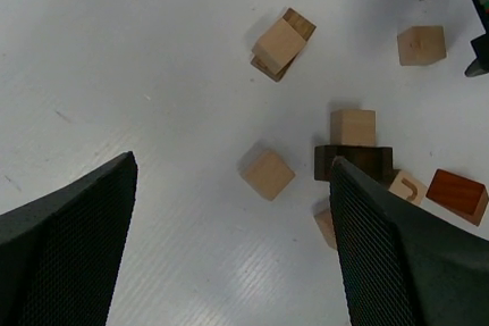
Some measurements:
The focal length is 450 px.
Suppose the image is rotated so its left edge becomes the top edge. Would the reddish-brown block at pixel <465, 197> be above or below the light tan cube at pixel <278, 47>?
(A) below
(B) above
A
If the reddish-brown block at pixel <465, 197> gets towed away from the middle of the image, which side goes first, left or right?
(A) right
(B) left
A
